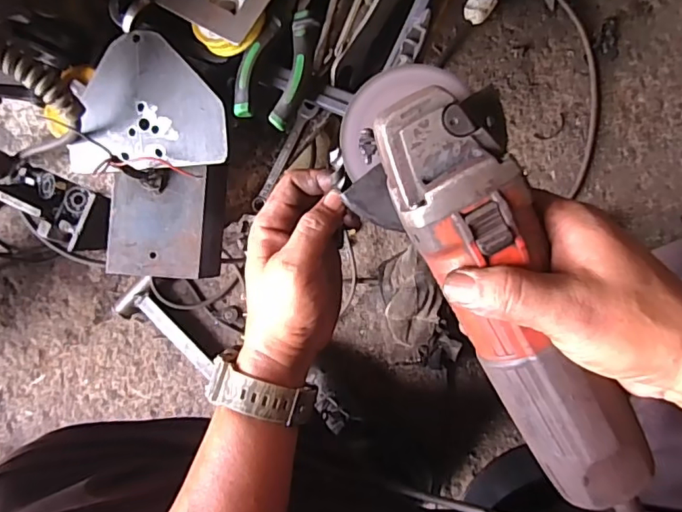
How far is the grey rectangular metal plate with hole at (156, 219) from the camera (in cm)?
45.1
